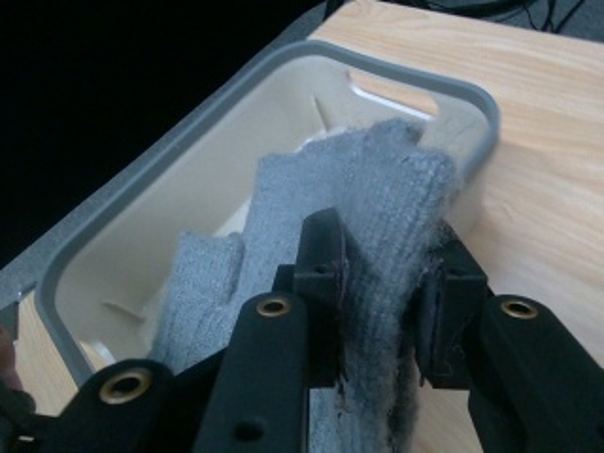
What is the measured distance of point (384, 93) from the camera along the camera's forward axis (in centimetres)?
29.8

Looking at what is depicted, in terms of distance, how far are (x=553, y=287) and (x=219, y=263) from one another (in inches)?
7.96

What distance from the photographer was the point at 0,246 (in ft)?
4.09

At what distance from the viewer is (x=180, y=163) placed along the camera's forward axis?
31.3 centimetres

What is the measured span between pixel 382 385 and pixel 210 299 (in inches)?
3.58

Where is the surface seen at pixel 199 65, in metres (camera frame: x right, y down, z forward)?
(-0.343, -0.544, 1.406)

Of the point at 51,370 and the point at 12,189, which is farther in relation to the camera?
the point at 12,189

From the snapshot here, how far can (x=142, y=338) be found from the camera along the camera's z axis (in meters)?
0.32

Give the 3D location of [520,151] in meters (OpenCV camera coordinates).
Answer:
(0.166, -0.057, 0.300)

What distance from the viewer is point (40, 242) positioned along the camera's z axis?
4.324 ft

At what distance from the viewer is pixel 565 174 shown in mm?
277

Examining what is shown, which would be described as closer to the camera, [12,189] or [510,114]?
[510,114]

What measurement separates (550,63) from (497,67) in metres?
0.04

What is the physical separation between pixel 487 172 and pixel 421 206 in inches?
9.76

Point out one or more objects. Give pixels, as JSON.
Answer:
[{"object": "glove", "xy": [348, 189]}]

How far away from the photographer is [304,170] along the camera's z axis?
0.531ft

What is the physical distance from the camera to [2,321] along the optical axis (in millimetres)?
395

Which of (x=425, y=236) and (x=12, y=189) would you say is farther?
(x=12, y=189)
